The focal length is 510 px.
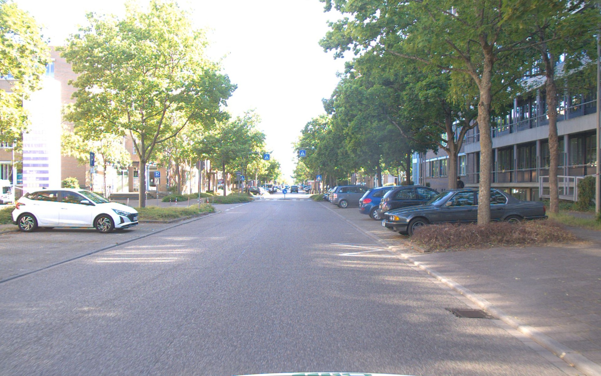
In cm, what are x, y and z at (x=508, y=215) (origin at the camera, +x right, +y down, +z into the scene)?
(601, 87, 1496)

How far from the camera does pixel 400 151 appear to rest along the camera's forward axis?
4278 centimetres

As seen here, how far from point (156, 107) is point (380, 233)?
1191cm

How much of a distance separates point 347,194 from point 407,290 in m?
29.8

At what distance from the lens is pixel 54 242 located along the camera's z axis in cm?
1478

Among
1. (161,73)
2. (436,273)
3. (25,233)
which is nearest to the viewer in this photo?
(436,273)

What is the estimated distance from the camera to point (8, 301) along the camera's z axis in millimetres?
7092

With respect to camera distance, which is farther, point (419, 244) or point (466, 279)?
point (419, 244)

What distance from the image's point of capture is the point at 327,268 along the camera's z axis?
9.66m

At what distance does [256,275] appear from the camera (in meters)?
8.72

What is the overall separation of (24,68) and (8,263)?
30.3 ft

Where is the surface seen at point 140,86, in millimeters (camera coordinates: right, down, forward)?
(-7278, -4139, 22277)

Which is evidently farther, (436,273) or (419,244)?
(419,244)

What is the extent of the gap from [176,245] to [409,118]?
19.9 meters

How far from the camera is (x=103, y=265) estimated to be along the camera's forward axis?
10.4 metres

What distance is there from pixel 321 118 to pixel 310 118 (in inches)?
67.2

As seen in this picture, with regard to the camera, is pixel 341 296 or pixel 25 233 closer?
pixel 341 296

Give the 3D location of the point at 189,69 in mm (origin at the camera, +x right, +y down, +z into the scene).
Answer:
(-5435, -5155, 23772)

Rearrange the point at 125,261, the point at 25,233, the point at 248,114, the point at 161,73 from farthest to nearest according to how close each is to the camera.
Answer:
the point at 248,114, the point at 161,73, the point at 25,233, the point at 125,261

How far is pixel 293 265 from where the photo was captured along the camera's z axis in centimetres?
1002

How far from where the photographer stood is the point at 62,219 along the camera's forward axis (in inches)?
678

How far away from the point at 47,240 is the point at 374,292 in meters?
11.6

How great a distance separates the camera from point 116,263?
35.3 ft
